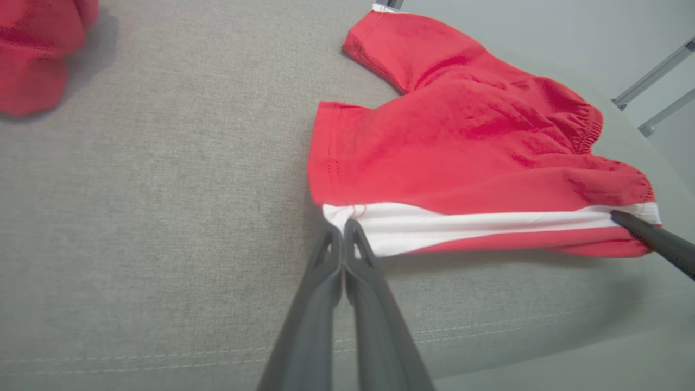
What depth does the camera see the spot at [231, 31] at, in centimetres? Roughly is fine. The camera is 24 centimetres from the spot at [231, 31].
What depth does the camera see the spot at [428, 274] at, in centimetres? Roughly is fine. The camera is 19 centimetres from the spot at [428, 274].
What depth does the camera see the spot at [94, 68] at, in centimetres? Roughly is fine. The camera is 18 centimetres from the spot at [94, 68].
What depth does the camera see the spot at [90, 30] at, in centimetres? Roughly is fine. The camera is 20 centimetres from the spot at [90, 30].
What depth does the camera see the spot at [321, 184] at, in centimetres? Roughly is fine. The camera is 16 centimetres from the spot at [321, 184].
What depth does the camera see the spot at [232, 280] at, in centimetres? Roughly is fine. The camera is 16 centimetres from the spot at [232, 280].
